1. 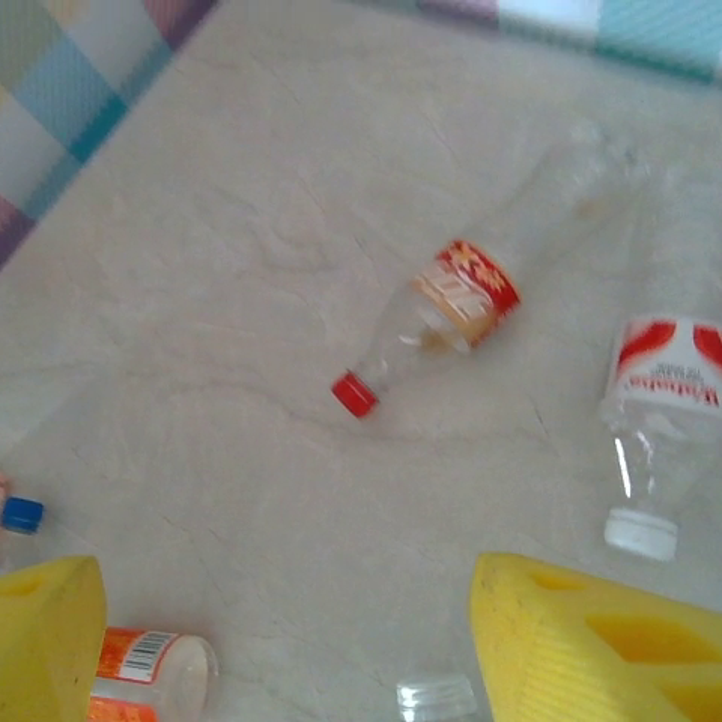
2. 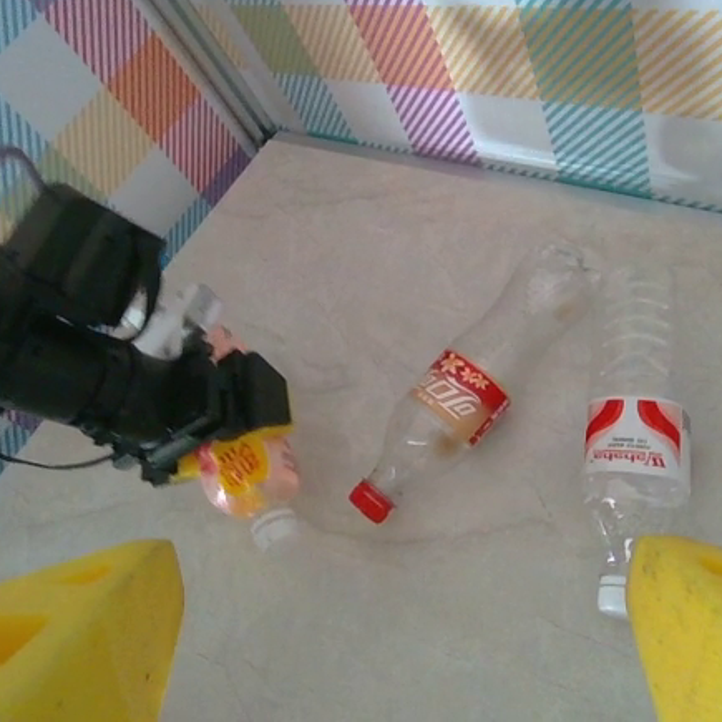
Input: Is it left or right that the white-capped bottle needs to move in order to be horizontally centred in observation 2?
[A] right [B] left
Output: B
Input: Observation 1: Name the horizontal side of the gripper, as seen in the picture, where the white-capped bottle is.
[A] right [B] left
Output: A
